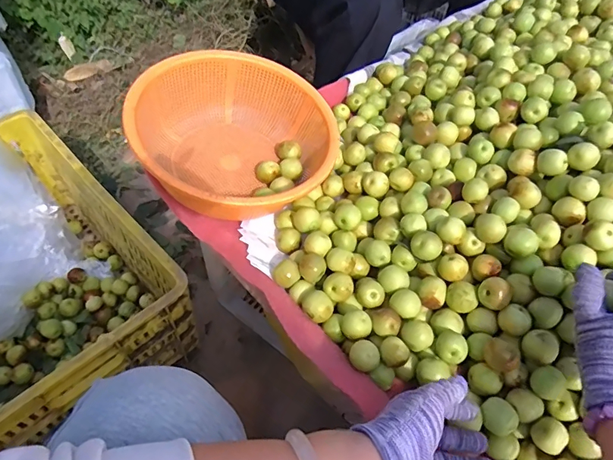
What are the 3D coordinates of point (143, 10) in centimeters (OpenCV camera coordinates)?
(-66.4, -89.2, 177.3)

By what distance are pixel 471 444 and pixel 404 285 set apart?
0.569ft

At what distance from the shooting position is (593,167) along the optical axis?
1.725ft

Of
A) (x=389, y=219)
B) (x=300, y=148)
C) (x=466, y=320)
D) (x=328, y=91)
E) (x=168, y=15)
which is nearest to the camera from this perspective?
(x=466, y=320)

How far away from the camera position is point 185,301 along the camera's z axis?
2.224 feet

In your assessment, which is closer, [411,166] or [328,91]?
[411,166]

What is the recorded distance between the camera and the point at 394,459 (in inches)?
11.64

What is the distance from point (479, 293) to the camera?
470 mm

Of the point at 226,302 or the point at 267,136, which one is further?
the point at 226,302

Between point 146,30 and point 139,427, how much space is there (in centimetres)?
168.6

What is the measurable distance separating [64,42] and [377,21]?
1.32m

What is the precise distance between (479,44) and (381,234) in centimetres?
43.8

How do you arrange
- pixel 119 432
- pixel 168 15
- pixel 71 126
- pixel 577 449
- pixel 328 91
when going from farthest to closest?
pixel 168 15 > pixel 71 126 > pixel 328 91 > pixel 577 449 > pixel 119 432

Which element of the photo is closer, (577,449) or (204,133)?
(577,449)

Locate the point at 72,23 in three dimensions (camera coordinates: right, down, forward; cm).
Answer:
(-86.7, -76.3, 161.6)

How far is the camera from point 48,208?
0.94 meters

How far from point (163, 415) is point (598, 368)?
336 mm

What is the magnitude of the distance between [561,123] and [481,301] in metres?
0.29

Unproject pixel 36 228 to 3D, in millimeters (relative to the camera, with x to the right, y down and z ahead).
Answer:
(-542, -2, 878)

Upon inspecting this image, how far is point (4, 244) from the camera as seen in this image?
0.82 metres

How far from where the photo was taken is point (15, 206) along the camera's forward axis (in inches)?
34.75

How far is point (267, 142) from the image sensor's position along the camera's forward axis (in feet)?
2.29

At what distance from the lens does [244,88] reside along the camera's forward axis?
0.67 metres
